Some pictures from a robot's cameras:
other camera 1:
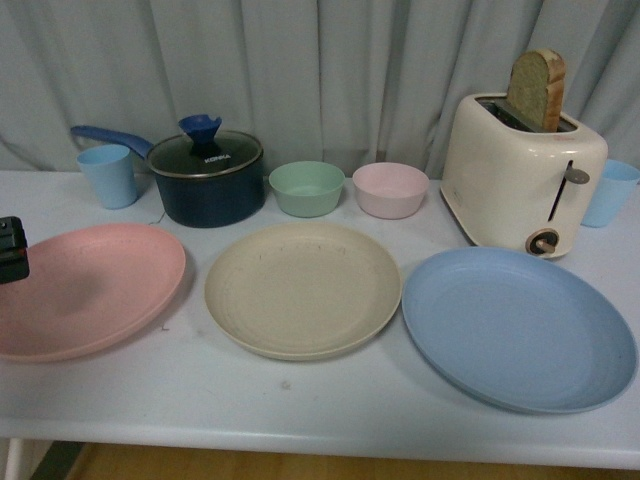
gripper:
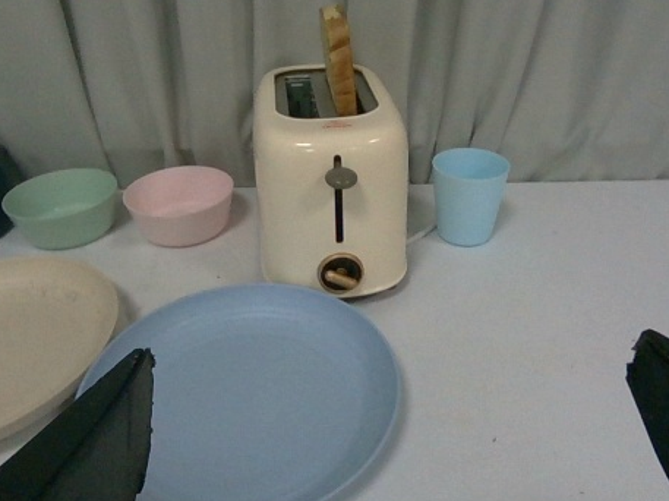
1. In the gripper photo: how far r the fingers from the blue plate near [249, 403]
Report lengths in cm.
Looks like 34.6 cm.
